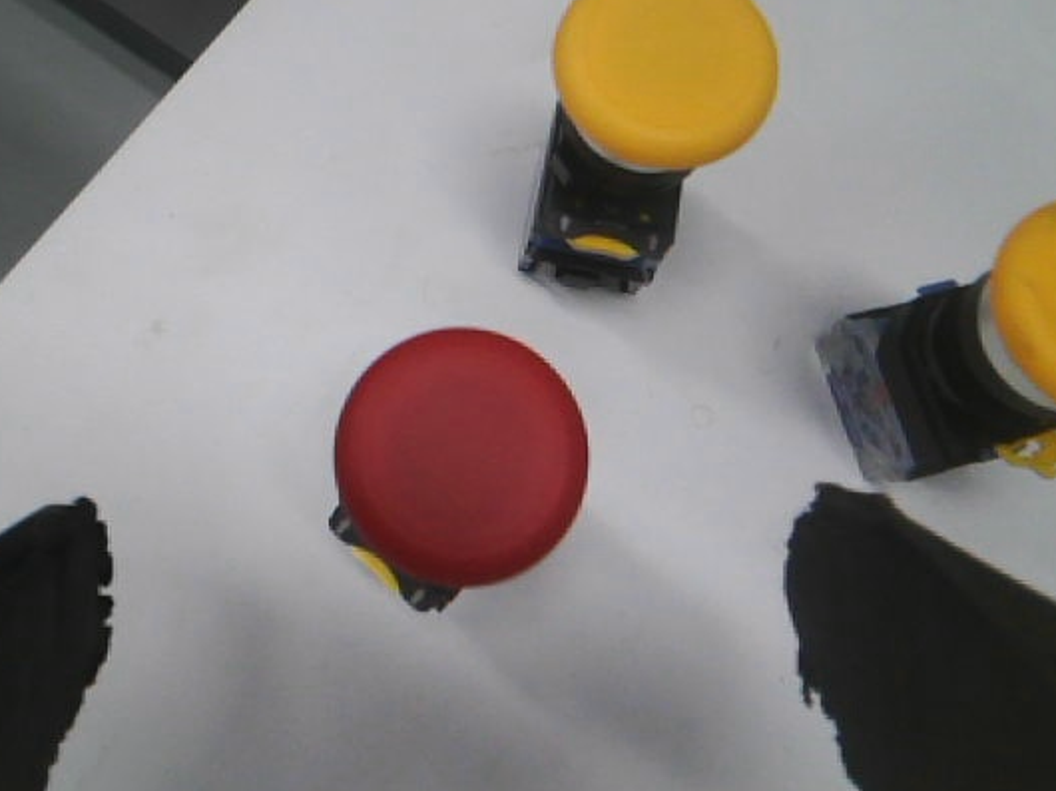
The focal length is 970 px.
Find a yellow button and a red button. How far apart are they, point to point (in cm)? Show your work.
Yellow button: pixel (662, 48), depth ≈ 16.5 cm
Red button: pixel (459, 447), depth ≈ 14.5 cm
Offset in the image plane ≈ 7.3 cm
Depth offset = 16.5 − 14.5 = 2.0 cm
Total distance = √(offset in the image plane² + depth offset²) = √(7.3² + 2.0²) = 7.6 cm
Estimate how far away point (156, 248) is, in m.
0.229
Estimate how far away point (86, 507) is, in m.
0.096
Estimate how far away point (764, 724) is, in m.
0.207
